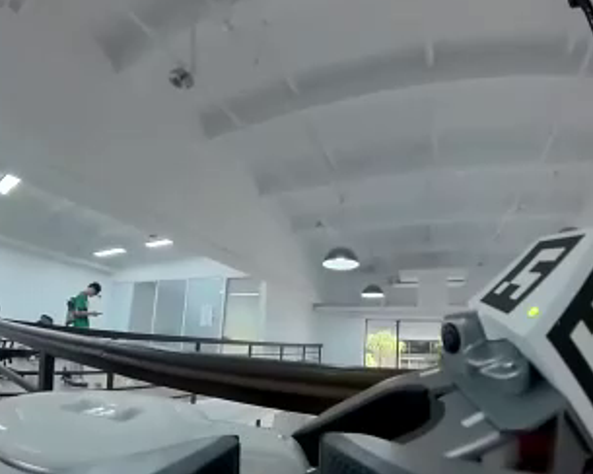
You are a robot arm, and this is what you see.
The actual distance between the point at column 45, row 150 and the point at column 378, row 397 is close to nine feet.
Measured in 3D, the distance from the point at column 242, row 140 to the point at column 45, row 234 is fourteen feet.
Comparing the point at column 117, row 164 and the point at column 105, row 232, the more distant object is the point at column 105, row 232.
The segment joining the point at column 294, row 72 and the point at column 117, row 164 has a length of six feet.
